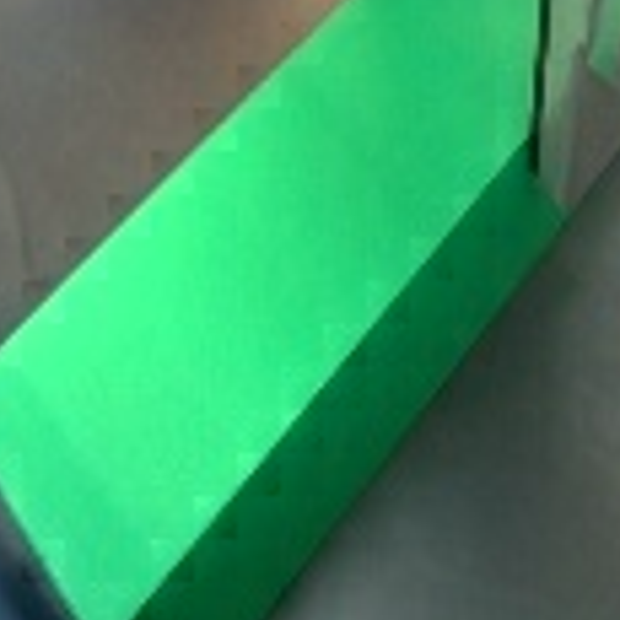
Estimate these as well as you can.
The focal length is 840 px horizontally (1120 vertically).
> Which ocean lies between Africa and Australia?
The Indian Ocean lies between Africa and Australia.
> Is the surface at 417,121 nearer to the point the photo was taken from than the surface at 288,18? Yes or no?
yes
> Along the viewing direction, how far away is the green bar at 331,239, in centimeters? Digits only.
12.1
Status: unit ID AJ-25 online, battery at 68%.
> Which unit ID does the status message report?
AJ-25
> I need to know which of the surface at 218,18 and the surface at 99,547 is farther from the camera.
surface at 218,18
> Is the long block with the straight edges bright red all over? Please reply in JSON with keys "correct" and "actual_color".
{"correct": false, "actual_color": "green"}
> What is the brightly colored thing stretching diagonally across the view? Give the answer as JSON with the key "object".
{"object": "a long green bar or block with flat sides"}
> The surface at 159,487 is how far from the camera, in centimeters? Digits only.
11.2
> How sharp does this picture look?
Blurry and low-resolution
